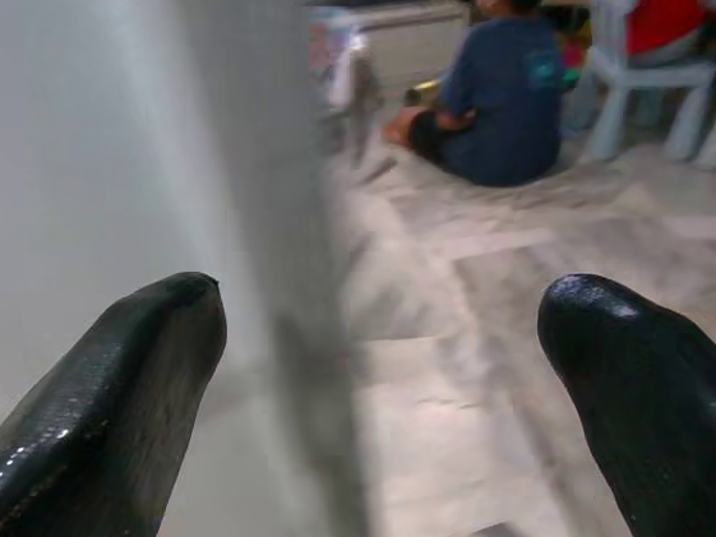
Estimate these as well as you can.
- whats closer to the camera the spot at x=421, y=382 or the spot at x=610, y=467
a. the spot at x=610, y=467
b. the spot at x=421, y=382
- a
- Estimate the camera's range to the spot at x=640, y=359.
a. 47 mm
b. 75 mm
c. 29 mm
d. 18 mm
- b
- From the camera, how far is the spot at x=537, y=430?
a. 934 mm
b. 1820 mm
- a
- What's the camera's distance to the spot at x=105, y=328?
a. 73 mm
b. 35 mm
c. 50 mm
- a
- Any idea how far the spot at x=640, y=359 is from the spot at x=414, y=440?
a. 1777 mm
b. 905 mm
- b
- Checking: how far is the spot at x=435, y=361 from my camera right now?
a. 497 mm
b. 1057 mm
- b
